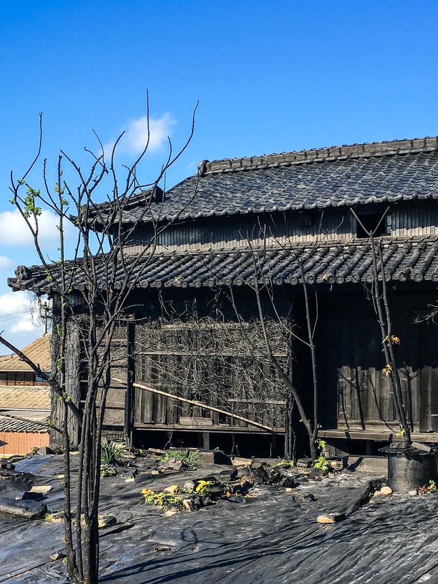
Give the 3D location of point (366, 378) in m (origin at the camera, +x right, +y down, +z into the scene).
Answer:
(2.52, 1.48, 11.08)

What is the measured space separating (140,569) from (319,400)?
5768mm

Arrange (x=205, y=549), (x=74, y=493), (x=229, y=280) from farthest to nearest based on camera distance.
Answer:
(x=229, y=280), (x=74, y=493), (x=205, y=549)

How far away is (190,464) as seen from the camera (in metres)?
11.1

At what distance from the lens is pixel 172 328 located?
1229 cm

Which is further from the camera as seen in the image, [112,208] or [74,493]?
[74,493]

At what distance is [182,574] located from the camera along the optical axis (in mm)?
6130

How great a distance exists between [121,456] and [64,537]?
544 centimetres

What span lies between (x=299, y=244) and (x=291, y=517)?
617 cm

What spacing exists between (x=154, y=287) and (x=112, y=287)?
6043mm

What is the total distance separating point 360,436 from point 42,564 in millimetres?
5883

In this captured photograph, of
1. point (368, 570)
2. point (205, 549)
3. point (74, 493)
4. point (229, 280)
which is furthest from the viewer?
point (229, 280)

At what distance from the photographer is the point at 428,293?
10576mm

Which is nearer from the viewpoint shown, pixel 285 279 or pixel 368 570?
pixel 368 570

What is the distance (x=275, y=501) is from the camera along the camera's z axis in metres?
8.55

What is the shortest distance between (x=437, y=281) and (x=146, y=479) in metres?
5.53

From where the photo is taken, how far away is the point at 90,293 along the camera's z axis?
615 cm

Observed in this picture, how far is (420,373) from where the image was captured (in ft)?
34.9

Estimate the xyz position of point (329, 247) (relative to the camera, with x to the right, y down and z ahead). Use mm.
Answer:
(1990, -792, 11957)

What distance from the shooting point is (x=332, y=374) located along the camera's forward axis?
37.4 ft

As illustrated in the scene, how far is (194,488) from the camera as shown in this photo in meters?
9.06

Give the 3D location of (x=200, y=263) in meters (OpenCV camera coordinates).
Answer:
(-0.34, -0.51, 12.43)

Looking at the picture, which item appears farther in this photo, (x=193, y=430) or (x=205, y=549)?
(x=193, y=430)
